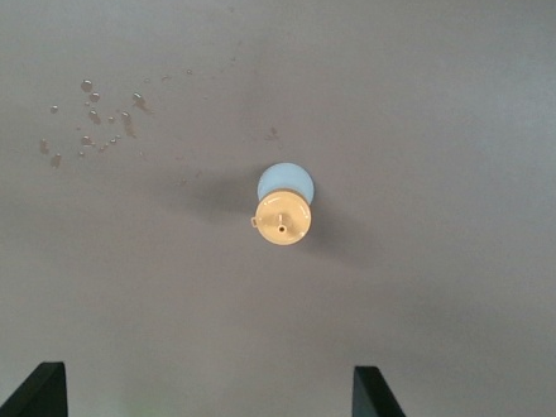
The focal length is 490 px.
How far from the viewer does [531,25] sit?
579mm

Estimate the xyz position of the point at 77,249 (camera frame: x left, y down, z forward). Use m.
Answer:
(0.273, 0.056, 0.649)

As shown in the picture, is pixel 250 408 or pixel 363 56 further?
pixel 250 408

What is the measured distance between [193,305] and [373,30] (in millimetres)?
418

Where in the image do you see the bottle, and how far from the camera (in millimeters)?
(283, 215), 463 millimeters

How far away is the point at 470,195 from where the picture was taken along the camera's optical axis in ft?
2.044

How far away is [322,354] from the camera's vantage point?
0.672 m

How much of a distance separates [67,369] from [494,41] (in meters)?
0.710

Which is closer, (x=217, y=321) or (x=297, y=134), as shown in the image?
(x=297, y=134)

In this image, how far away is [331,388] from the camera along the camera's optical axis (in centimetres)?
68.3

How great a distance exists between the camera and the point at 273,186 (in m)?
0.559

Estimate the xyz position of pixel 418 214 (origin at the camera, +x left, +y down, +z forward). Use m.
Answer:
(-0.176, 0.007, 0.629)

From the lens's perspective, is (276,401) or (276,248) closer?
(276,248)

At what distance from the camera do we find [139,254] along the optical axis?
64.9 centimetres

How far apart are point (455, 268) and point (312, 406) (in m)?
0.271

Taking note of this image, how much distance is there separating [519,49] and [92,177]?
54.8cm

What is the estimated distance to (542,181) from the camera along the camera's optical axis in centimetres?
61.7

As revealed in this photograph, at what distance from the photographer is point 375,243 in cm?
63.8
